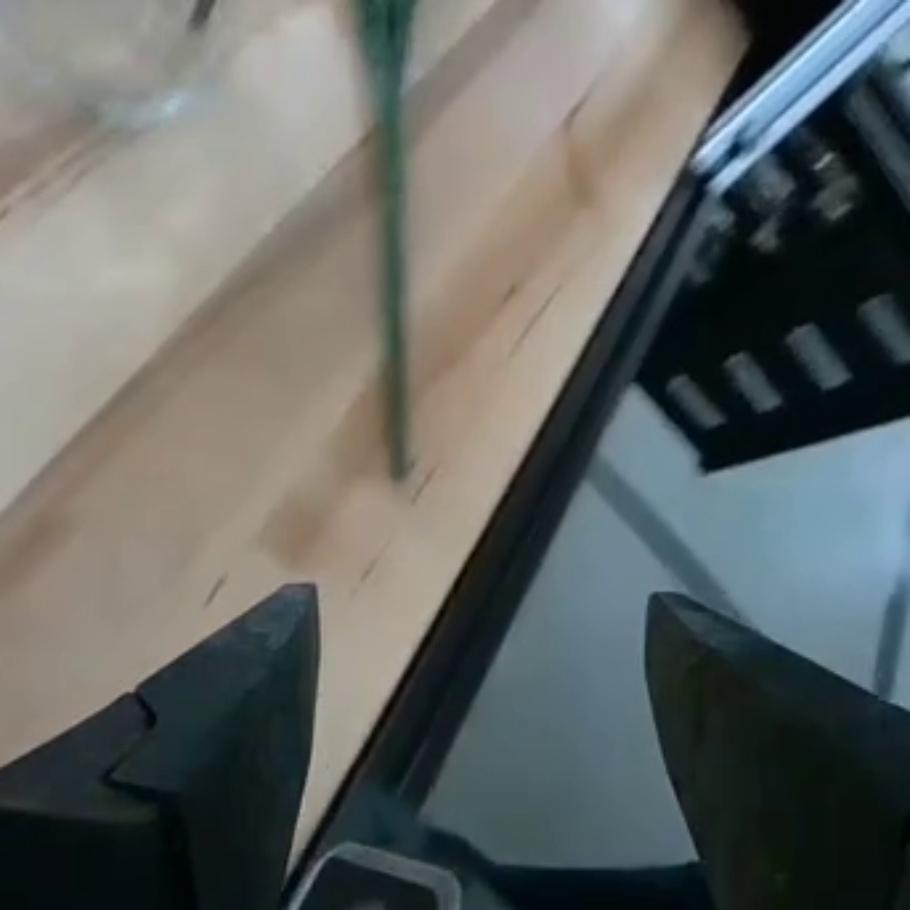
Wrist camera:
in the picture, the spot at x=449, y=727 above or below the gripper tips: below
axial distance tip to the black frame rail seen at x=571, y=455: 6.2 in
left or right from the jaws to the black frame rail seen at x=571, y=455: right
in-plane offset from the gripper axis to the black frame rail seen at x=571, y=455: right 1.5 in, down 1.1 in
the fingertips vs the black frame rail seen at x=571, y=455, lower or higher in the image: lower
